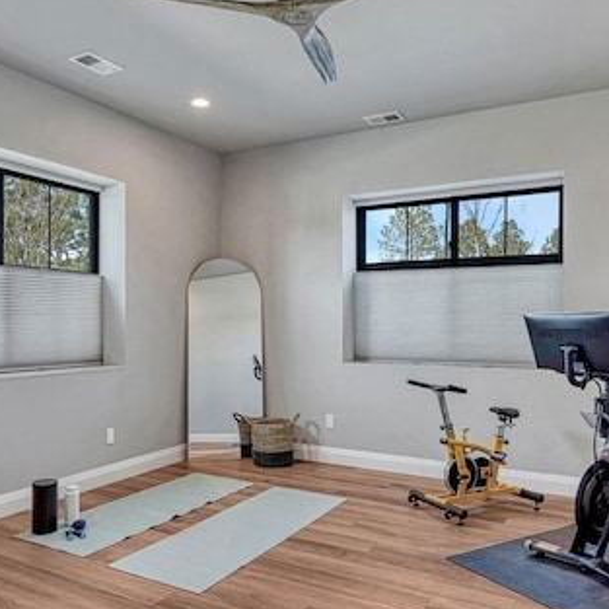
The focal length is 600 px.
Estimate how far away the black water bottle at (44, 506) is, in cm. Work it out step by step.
Edge pixels: (44, 478), (44, 535)
True size: about 34.0 cm
Apparent size = 535 - 478 = 57 px
Distance from the camera = focal length * true size / apparent size = 600 * 34.0 / 57 = 357.9 cm
